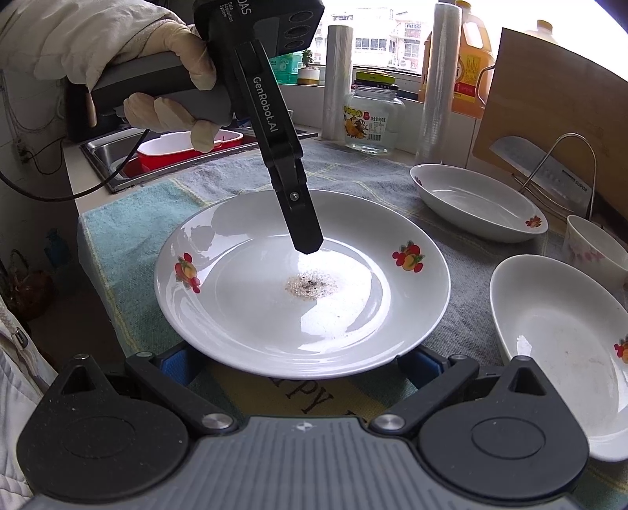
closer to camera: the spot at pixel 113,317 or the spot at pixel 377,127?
The spot at pixel 113,317 is closest.
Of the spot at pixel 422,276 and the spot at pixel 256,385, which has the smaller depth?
Pretty sure it's the spot at pixel 256,385.
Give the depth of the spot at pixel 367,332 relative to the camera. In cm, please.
Roughly 15.9 cm from the viewpoint.
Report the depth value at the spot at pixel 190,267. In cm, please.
Looks like 18.1 cm.
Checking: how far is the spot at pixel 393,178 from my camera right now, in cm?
Maybe 35.8 cm.
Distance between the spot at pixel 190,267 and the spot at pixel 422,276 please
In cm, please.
It comes to 15.0 cm.
